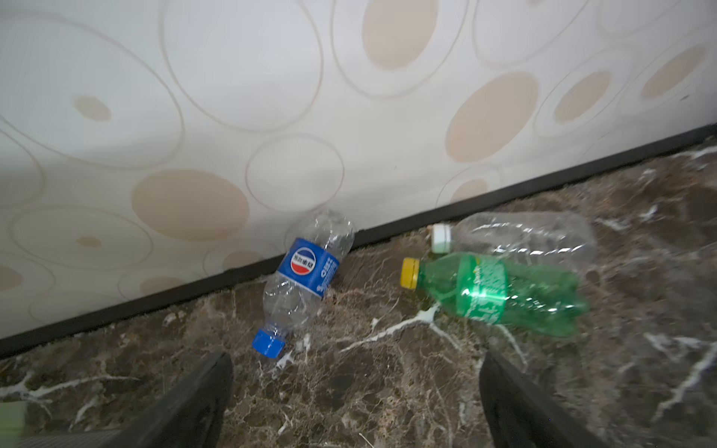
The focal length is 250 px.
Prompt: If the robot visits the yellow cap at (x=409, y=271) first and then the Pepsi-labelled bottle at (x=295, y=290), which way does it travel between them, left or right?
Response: left

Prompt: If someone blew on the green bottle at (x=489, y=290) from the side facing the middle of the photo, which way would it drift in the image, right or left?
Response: right

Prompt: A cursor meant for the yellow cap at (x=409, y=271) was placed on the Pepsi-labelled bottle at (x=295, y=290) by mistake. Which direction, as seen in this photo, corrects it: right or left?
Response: right

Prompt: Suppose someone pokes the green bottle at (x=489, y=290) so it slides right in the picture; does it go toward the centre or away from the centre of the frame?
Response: away from the centre

